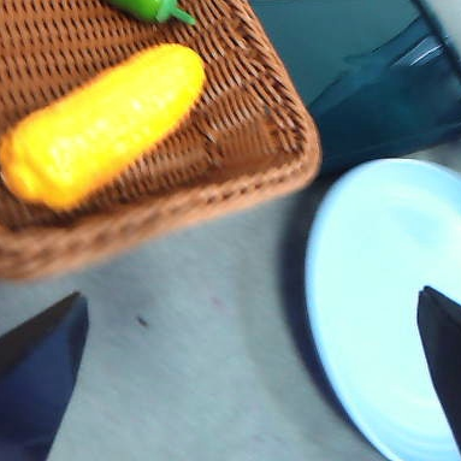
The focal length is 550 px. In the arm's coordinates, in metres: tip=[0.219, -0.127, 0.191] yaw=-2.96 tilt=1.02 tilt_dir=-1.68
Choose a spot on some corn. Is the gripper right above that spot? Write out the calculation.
Corn: pixel (72, 145)
Where the gripper would land: (99, 430)
Error right in the picture ≈ -0.042 m
Error up in the picture ≈ 0.102 m
Picture right, in the arm's axes = (cos(yaw), sin(yaw)) = (cos(-2.96), sin(-2.96)) = (-0.984, -0.181)
Picture up, in the arm's axes = (-sin(yaw), cos(yaw)) = (0.181, -0.984)
Move = error right × picture right + error up × picture up = -0.042 × (-0.984, -0.181) + 0.102 × (0.181, -0.984) = (0.060, -0.093) m
New position = tip + move = (0.219, -0.127) + (0.060, -0.093) = (0.279, -0.220) m
Distance to move = √(0.060² + (-0.093)²) = 0.111 m
Lined up (within 0.02 m)? 0.111 ≥ 0.02, so no
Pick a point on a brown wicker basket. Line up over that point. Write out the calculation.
Brown wicker basket: pixel (41, 34)
Where the gripper would land: (99, 430)
Error right in the picture ≈ -0.071 m
Error up in the picture ≈ 0.201 m
Picture right, in the arm's axes = (cos(yaw), sin(yaw)) = (cos(-2.96), sin(-2.96)) = (-0.984, -0.181)
Picture up, in the arm's axes = (-sin(yaw), cos(yaw)) = (0.181, -0.984)
Move = error right × picture right + error up × picture up = -0.071 × (-0.984, -0.181) + 0.201 × (0.181, -0.984) = (0.106, -0.185) m
New position = tip + move = (0.219, -0.127) + (0.106, -0.185) = (0.325, -0.312) m
Distance to move = √(0.106² + (-0.185)²) = 0.213 m
Lined up already (within 0.02 m)? 0.213 ≥ 0.02, so no
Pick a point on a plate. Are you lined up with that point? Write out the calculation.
Plate: pixel (396, 231)
Where the gripper would land: (99, 430)
Error right in the picture ≈ 0.188 m
Error up in the picture ≈ 0.141 m
Picture right, in the arm's axes = (cos(yaw), sin(yaw)) = (cos(-2.96), sin(-2.96)) = (-0.984, -0.181)
Picture up, in the arm's axes = (-sin(yaw), cos(yaw)) = (0.181, -0.984)
Move = error right × picture right + error up × picture up = 0.188 × (-0.984, -0.181) + 0.141 × (0.181, -0.984) = (-0.159, -0.173) m
New position = tip + move = (0.219, -0.127) + (-0.159, -0.173) = (0.060, -0.300) m
Distance to move = √((-0.159)² + (-0.173)²) = 0.235 m
Lined up (within 0.02 m)? 0.235 ≥ 0.02, so no
